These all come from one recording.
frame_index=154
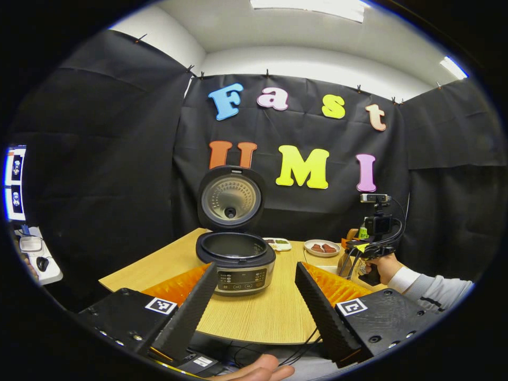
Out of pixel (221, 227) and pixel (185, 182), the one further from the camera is pixel (185, 182).
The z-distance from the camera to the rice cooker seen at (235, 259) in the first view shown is 15 inches.
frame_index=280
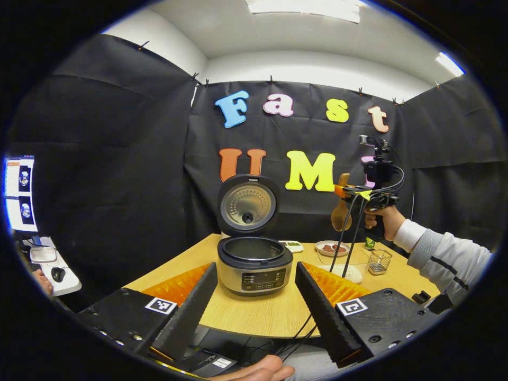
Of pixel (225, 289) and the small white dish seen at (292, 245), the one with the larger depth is the small white dish seen at (292, 245).
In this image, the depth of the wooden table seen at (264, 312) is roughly 13 inches.
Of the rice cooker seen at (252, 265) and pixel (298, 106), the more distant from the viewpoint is pixel (298, 106).
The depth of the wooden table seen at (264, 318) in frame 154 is 12 inches.
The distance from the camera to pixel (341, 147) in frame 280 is 42 inches.
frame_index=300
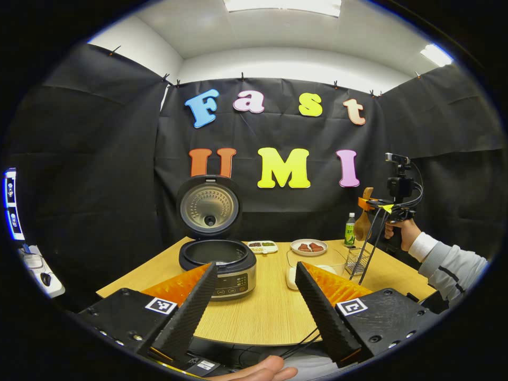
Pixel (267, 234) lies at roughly 42 inches from the camera.
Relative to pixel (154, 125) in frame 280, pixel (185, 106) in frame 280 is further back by 8 inches.
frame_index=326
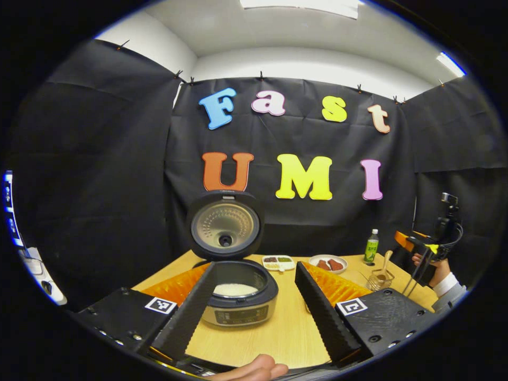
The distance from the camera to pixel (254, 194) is 40 inches.
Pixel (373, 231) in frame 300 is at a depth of 40 inches.
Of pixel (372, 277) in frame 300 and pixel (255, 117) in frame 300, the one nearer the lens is pixel (372, 277) in frame 300.
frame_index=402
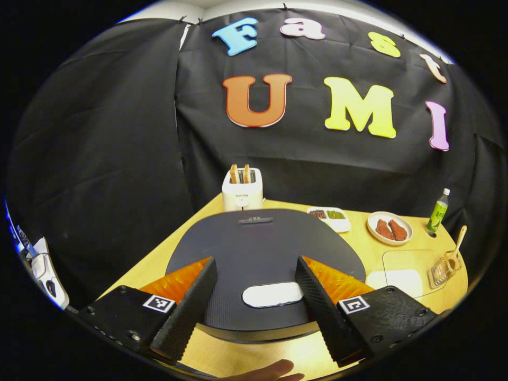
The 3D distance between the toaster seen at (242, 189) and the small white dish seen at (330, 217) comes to 14 inches.
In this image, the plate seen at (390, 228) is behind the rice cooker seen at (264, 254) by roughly 11 inches.
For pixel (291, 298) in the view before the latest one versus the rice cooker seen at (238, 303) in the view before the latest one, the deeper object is pixel (291, 298) in the view before the latest one.
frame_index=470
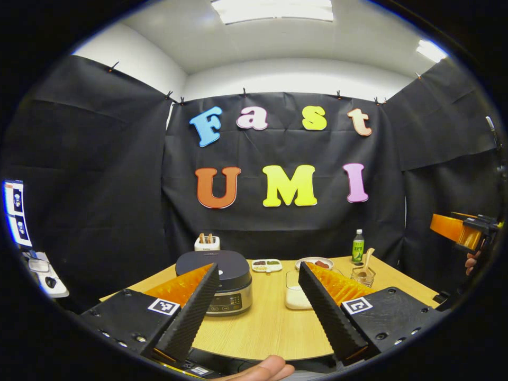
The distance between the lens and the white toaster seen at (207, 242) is 32 inches.
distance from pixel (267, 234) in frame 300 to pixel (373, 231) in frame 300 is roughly 32 inches
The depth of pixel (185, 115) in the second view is 43 inches.
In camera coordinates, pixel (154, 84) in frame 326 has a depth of 30 inches.
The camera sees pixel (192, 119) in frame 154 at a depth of 43 inches.
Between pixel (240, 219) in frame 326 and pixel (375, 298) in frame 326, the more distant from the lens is pixel (240, 219) in frame 326.
